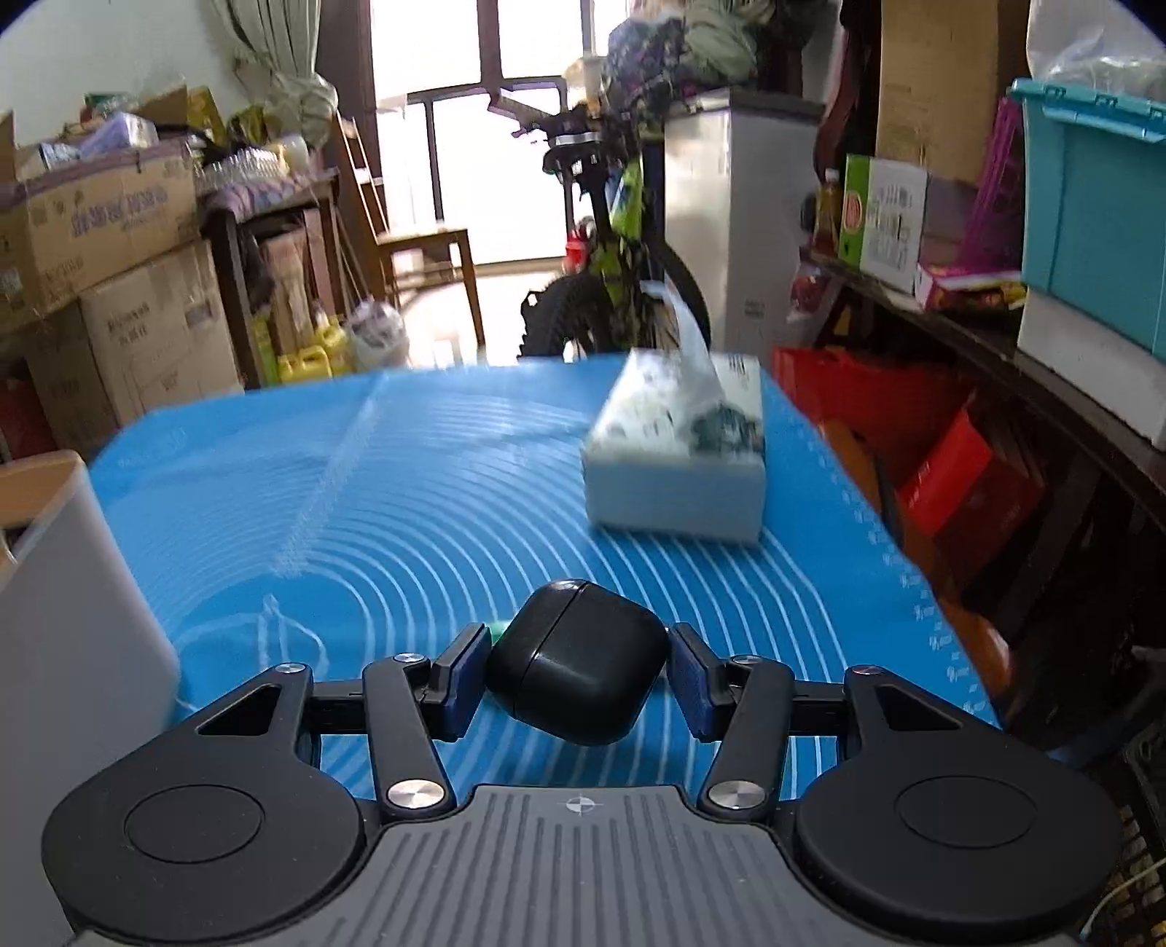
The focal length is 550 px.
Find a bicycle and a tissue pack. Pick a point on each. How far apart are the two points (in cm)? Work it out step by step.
Bicycle: at (589, 149), depth ≈ 65.2 cm
Tissue pack: at (670, 462), depth ≈ 25.4 cm
Difference in the image plane ≈ 49.7 cm
Depth difference = 65.2 - 25.4 = 39.8 cm
Total distance = sqrt(difference in the image plane^2 + depth difference^2) = sqrt(49.7^2 + 39.8^2) = 63.7 cm
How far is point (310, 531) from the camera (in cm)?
29.6
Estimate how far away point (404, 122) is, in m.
2.07
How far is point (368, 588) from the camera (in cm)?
25.7
